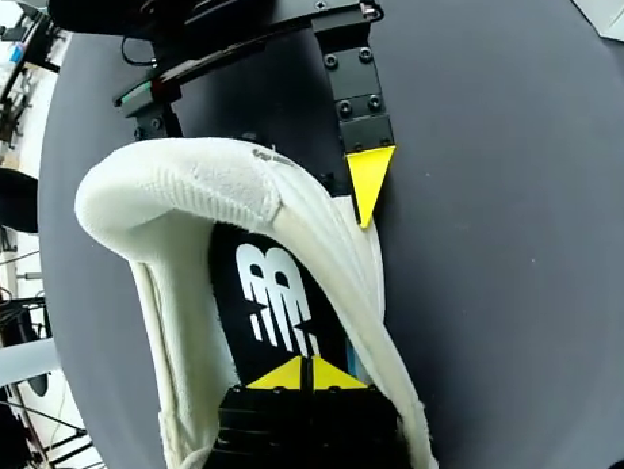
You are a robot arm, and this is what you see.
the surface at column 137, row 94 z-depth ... 112 millimeters
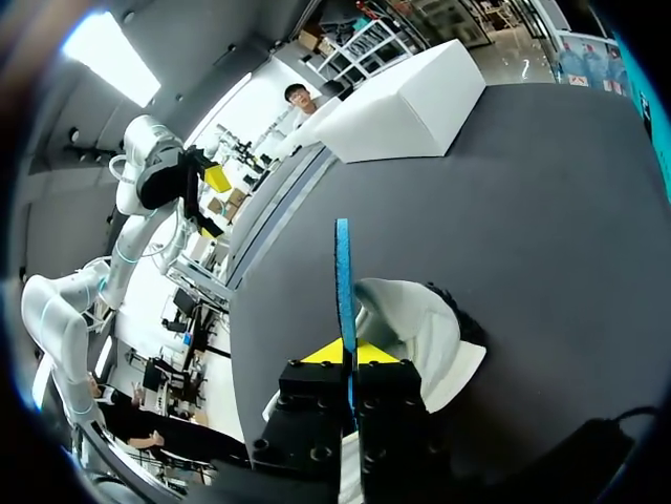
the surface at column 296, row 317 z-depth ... 392 millimeters
